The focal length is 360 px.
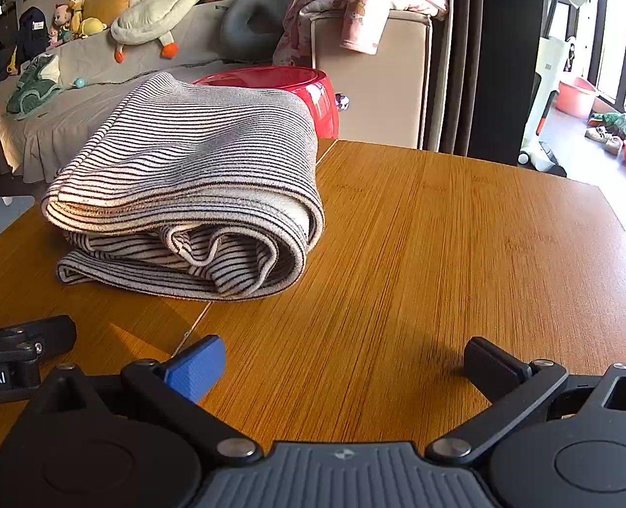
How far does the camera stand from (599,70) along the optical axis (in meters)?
2.420

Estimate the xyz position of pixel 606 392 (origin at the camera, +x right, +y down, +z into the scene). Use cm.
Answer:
(6.7, 3.3, 6.0)

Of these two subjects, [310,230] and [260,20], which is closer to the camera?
[310,230]

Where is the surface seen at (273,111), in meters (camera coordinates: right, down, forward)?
(-0.028, -0.097, 0.236)

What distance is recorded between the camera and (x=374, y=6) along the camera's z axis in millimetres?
548

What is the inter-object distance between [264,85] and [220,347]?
42.7 centimetres

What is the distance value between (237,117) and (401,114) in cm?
54.6

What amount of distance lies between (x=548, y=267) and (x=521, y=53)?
1121 millimetres

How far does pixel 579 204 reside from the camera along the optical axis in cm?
24.5

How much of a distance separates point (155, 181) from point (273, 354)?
0.343 feet

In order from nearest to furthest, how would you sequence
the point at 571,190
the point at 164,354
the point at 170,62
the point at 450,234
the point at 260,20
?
1. the point at 164,354
2. the point at 450,234
3. the point at 571,190
4. the point at 260,20
5. the point at 170,62

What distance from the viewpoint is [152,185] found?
6.64 inches

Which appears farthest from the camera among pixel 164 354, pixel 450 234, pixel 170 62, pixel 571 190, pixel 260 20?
pixel 170 62

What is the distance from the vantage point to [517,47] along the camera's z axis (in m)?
0.902

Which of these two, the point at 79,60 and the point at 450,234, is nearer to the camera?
the point at 450,234

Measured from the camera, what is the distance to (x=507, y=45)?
2.950ft

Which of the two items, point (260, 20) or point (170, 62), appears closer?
point (260, 20)

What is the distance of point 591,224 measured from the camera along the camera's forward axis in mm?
222

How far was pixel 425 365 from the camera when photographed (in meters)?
0.146

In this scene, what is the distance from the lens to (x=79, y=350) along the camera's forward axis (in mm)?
157

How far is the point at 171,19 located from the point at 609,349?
1.637m

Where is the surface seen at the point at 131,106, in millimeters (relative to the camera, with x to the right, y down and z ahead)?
(-130, -103, 220)

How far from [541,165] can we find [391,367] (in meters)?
1.598
